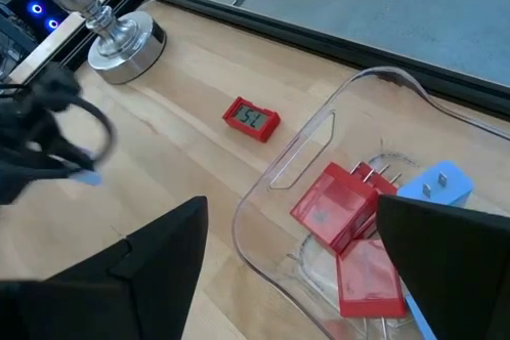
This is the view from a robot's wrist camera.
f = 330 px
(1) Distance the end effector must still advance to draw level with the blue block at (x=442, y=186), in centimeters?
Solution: about 11.3 centimeters
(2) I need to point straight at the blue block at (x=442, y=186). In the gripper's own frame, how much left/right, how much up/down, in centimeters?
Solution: right by 11.3 centimeters; down by 4.7 centimeters
